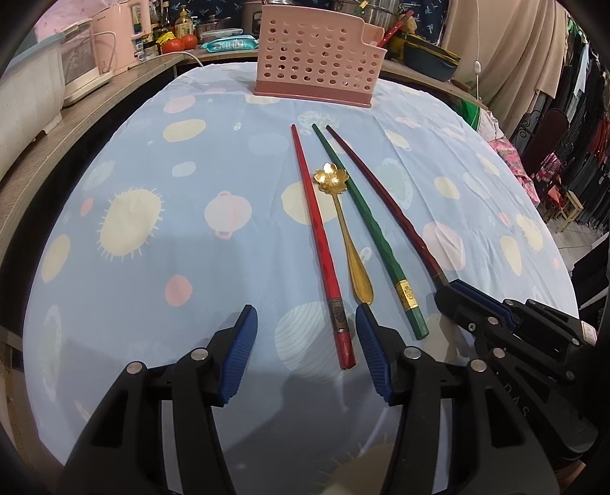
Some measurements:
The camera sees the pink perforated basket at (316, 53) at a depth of 24 cm.
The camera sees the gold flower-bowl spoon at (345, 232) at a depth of 16 cm.
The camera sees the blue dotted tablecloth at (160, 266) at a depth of 13 cm.
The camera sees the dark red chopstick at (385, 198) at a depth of 19 cm.
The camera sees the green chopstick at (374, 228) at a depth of 16 cm.
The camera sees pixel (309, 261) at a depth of 15 cm.
